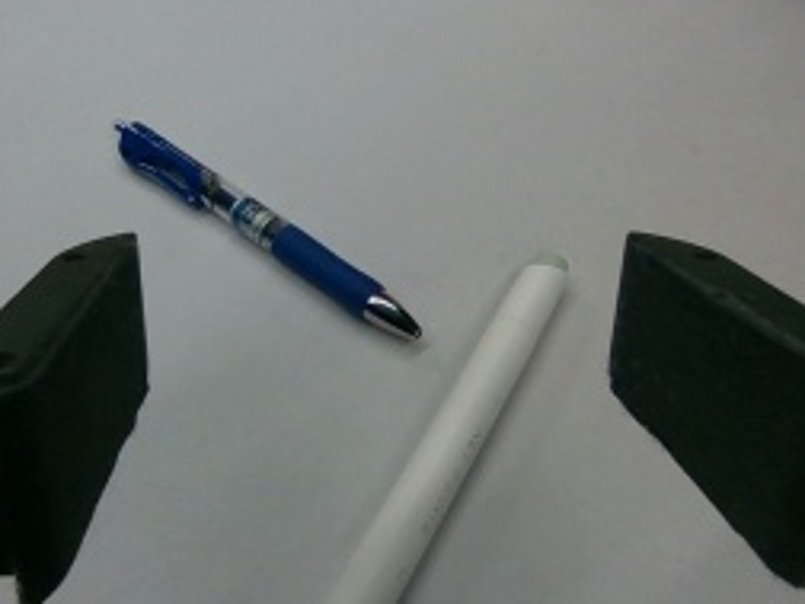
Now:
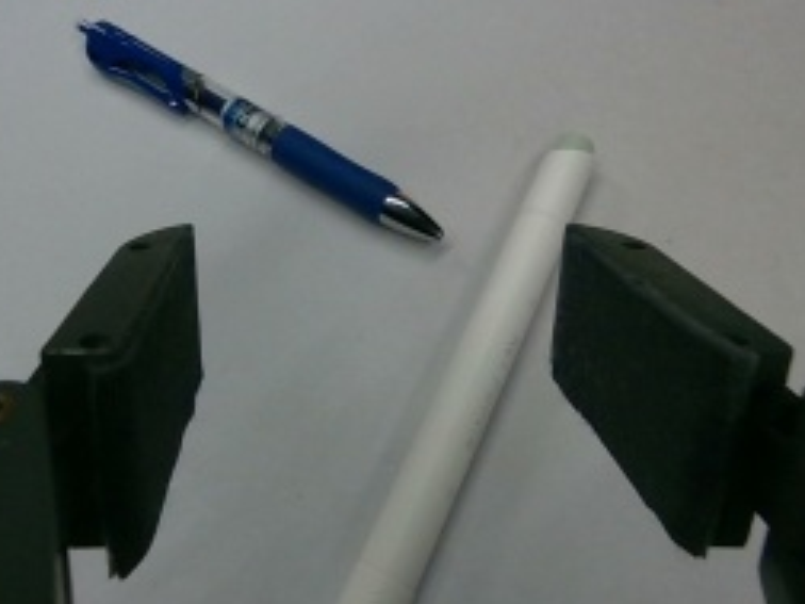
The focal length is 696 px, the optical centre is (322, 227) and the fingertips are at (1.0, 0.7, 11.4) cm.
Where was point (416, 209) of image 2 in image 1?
[399, 308]
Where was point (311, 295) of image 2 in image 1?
[293, 380]
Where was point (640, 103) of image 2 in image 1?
[615, 231]
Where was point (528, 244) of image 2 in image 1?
[499, 347]
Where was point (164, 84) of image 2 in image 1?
[184, 181]
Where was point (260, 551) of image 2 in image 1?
out of view
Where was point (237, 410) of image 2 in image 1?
[210, 482]
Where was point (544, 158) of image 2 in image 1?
[522, 271]
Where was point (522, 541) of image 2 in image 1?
out of view
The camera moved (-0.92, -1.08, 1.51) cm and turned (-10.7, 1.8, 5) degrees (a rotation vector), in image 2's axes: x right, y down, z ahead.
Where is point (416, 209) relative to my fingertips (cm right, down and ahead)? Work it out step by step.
Match in image 1: (399, 308)
Lens distortion: small
With the camera's turn undone = (399, 308) rotated by (10.7, -1.8, -5) degrees = (378, 172)
Shift in x = 378 - 416 = -38 px
Pixels from centre = 378 - 322 = 56 px
Depth = (focal length × move right - pixels from centre × move ahead) / shift = (696 × (-0.92) - 56 × 1.51) / (-38) = (-640.32 - 84.56) / (-38) = -724.88 / (-38) = 19.1 cm
Right of the camera = (x - centre x) × depth / focal length = (416 - 322) × 19.1 / 696 = 2.6 cm
Down from the camera = (y - centre y) × depth / focal length = (209 - 227) × 19.1 / 696 = -0.5 cm
From the fingertips = (right, down, depth) - fingertips = (2.6, -0.5, 19.1) - (1.0, 0.7, 11.4) = (1.6, -1.2, 7.7) cm
Is that point where the fingertips would close? no
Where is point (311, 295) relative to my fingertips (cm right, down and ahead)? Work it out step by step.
Match in image 1: (293, 380)
Lens distortion: small
With the camera's turn undone = (293, 380) rotated by (10.7, -1.8, -5) degrees = (280, 251)
Shift in y = 251 - 295 = -44 px
Pixels from centre = 251 - 227 = 24 px
Depth = (focal length × move down - pixels from centre × move ahead) / shift = (696 × (-1.08) - 24 × 1.51) / (-44) = (-751.68 - 36.24) / (-44) = -787.92 / (-44) = 17.9 cm
Right of the camera = (x - centre x) × depth / focal length = (311 - 322) × 17.9 / 696 = -0.3 cm
Down from the camera = (y - centre y) × depth / focal length = (295 - 227) × 17.9 / 696 = 1.7 cm
From the fingertips = (right, down, depth) - fingertips = (-0.3, 1.7, 17.9) - (1.0, 0.7, 11.4) = (-1.3, 1.0, 6.5) cm
Is that point where the fingertips would close? no
